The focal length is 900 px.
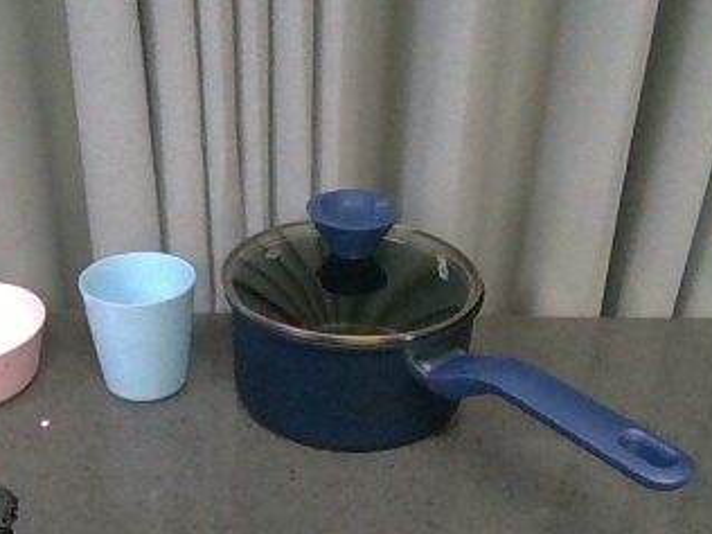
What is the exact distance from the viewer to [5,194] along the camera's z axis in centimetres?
66.2

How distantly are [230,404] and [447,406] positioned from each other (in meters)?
0.147

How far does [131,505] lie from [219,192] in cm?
25.5

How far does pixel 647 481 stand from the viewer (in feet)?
1.335

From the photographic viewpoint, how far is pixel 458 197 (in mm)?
690

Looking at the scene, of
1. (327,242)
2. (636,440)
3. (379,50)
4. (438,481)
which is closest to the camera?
(636,440)

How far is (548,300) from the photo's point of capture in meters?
0.750

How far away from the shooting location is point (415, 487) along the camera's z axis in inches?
21.17

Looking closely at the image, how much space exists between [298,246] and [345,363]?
126 millimetres

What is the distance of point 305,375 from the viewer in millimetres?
541

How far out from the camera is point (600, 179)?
0.685m

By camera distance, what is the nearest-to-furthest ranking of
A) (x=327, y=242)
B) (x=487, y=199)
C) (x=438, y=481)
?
(x=438, y=481) → (x=327, y=242) → (x=487, y=199)

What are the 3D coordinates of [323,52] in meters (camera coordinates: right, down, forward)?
(-0.023, -0.146, 0.630)

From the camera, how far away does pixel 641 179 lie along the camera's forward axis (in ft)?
2.319

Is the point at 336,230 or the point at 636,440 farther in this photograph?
the point at 336,230

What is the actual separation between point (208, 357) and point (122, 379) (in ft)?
0.265

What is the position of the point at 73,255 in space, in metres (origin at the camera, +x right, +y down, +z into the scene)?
(-0.231, -0.009, 0.724)

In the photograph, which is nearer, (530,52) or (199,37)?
(199,37)

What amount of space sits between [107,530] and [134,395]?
128 mm

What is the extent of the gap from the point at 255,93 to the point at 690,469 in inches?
15.12

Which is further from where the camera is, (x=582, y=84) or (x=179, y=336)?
(x=582, y=84)

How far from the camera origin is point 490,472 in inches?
21.85

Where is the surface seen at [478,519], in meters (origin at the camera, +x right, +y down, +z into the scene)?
(0.071, 0.146, 0.515)
